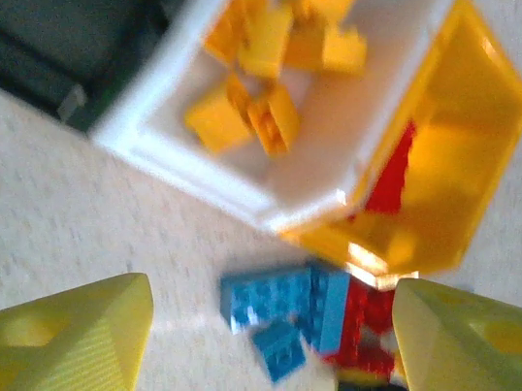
Query: Distance from the white bin @ (282, 192) to the blue brick @ (278, 342)? (Unit: cm) Reply in plain English.
Result: Best guess: 11.8 cm.
Query: Any idea how wide the blue brick @ (278, 342) is? (Unit: cm) Reply in plain English.
Result: Looks like 3.1 cm.
